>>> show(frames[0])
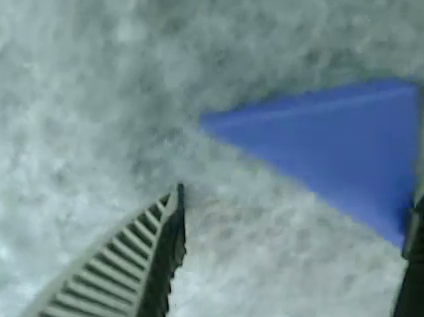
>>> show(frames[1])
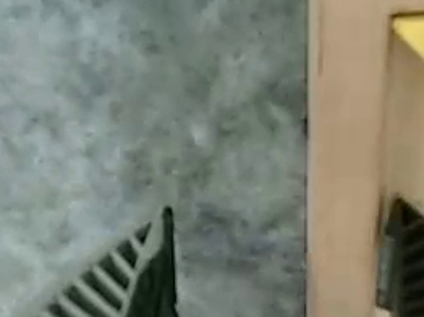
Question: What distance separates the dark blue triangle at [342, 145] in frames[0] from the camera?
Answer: Approximately 11.7cm.

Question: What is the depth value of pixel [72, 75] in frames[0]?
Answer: Close to 11.0cm.

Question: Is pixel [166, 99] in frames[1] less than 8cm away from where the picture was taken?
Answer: Nope

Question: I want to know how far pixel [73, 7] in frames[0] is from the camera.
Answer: About 10.3cm.

